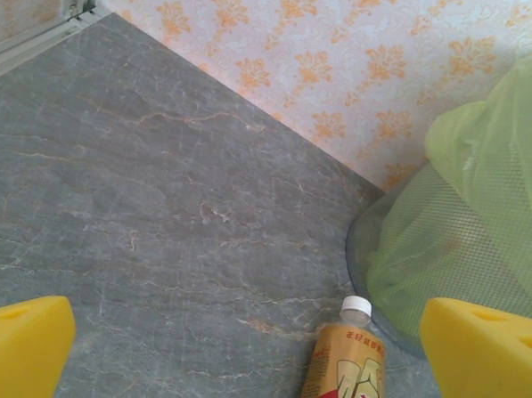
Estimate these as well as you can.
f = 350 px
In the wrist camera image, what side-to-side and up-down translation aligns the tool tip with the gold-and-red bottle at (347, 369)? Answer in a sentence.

The gripper is lined up with the gold-and-red bottle at (347, 369) once it moves 8.9 centimetres right and 20.9 centimetres down.

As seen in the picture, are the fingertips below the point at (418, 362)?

No.

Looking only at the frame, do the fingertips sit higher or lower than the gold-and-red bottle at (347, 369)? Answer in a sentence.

The fingertips are higher in the frame.

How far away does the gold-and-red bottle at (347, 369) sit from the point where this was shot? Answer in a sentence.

The range from the camera to the gold-and-red bottle at (347, 369) is 30.8 centimetres.

